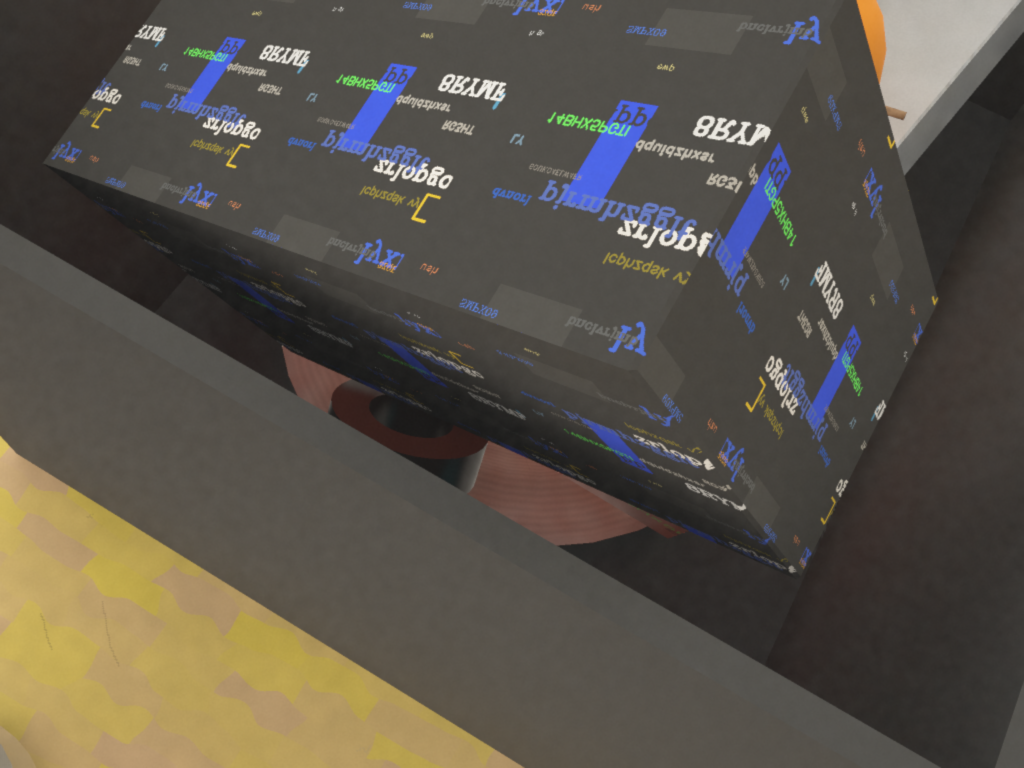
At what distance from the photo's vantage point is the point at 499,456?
1.370 ft

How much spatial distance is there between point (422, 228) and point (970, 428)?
19.5 centimetres

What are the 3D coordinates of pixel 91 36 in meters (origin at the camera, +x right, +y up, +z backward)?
(-0.130, 0.107, -0.321)

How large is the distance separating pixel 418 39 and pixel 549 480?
23.8 centimetres

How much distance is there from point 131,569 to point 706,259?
31.5 centimetres

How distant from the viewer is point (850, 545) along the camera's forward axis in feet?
1.20

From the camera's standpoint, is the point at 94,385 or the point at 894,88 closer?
the point at 94,385

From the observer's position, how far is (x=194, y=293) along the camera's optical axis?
0.45 meters

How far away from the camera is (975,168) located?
51.2 cm

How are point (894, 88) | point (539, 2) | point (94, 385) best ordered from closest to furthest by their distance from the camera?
1. point (539, 2)
2. point (94, 385)
3. point (894, 88)

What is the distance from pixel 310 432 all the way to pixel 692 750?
0.357 feet

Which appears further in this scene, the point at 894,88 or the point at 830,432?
the point at 894,88

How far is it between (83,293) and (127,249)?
21.2 cm

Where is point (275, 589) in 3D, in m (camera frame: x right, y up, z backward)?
(-0.079, -0.068, -0.346)

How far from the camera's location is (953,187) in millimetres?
505

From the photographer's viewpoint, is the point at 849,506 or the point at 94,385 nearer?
the point at 94,385

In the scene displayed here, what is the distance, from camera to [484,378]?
7.89 inches

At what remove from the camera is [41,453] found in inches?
14.80

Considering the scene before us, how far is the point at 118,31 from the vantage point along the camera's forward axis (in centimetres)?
33.1

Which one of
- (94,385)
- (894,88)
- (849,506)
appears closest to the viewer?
(94,385)

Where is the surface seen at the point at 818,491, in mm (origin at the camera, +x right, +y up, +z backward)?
(62, -22, -209)

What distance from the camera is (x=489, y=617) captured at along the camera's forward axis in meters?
0.22

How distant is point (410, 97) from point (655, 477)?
85 millimetres
